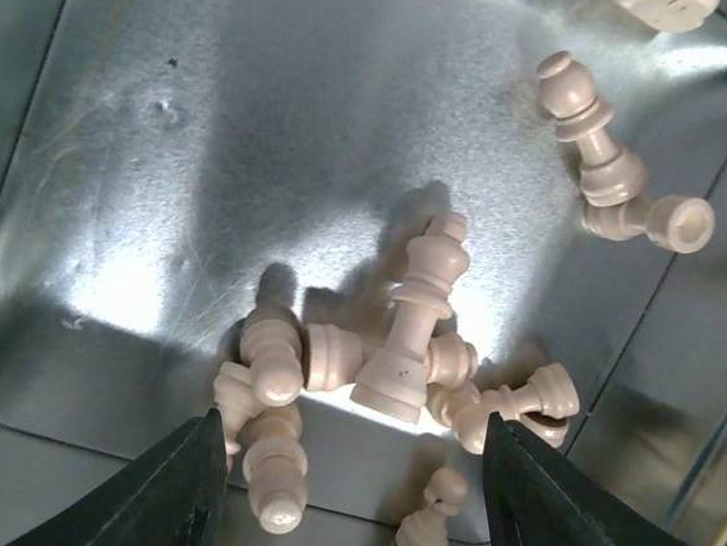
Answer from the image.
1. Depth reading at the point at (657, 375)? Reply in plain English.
The z-distance from the camera to the point at (657, 375) is 17.3 cm.
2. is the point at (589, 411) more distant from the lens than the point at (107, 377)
yes
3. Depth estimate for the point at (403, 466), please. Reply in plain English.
The point at (403, 466) sits 15.7 cm from the camera.
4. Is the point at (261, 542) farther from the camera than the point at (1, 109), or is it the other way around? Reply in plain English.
Of the point at (261, 542) and the point at (1, 109), the one with the larger depth is the point at (261, 542).
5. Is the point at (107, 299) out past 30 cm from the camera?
no
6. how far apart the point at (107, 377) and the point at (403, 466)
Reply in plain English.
A straight line from the point at (107, 377) to the point at (403, 466) would be 9.0 cm long.
